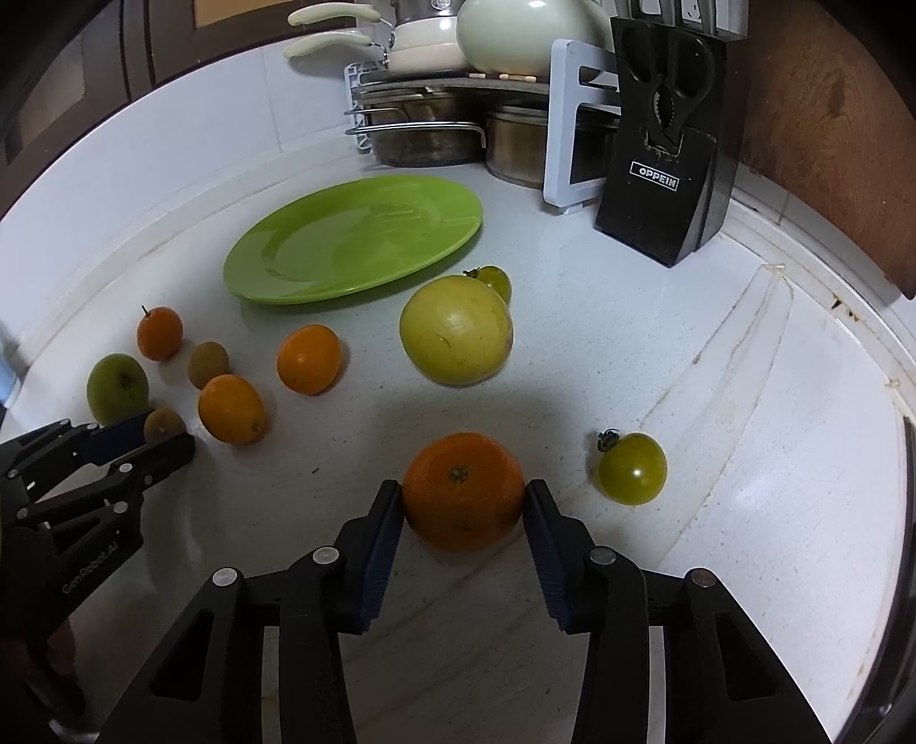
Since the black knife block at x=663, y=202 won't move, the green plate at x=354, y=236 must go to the right in the image to meet it.
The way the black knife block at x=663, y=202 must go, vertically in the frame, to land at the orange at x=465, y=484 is down.
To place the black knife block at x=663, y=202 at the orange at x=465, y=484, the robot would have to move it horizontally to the left in the image.
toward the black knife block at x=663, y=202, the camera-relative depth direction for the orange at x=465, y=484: farther
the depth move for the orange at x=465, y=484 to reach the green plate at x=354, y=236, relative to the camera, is farther
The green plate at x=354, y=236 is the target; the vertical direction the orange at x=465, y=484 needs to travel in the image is up.
